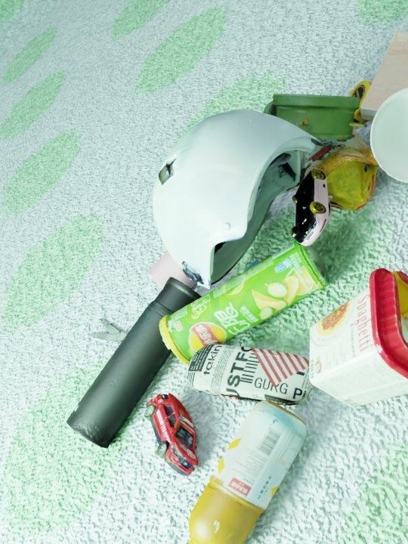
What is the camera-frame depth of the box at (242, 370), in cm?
82.6
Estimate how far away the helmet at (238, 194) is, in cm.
88.5
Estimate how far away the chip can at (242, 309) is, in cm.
88.8
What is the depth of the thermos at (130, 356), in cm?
96.7
